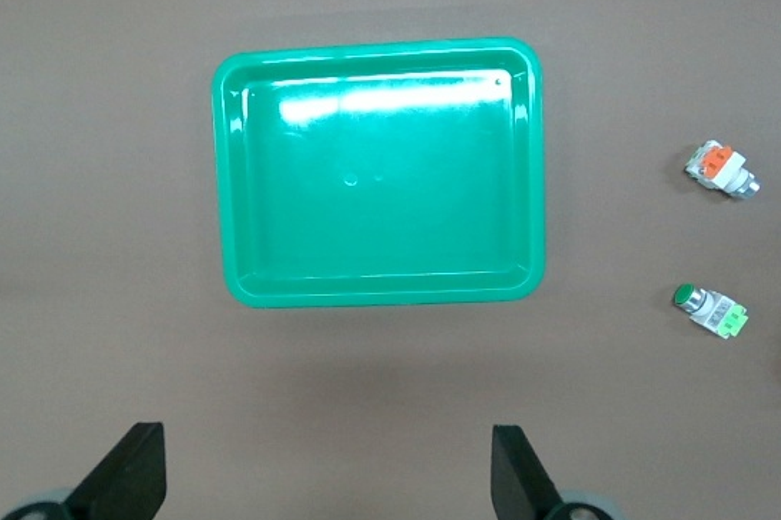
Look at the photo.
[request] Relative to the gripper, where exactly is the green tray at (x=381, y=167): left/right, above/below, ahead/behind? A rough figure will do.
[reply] 1 in to the right, 3 in up, 17 in forward.
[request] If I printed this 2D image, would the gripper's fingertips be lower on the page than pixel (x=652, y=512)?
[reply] No.
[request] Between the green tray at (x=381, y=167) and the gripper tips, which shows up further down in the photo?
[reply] The gripper tips.
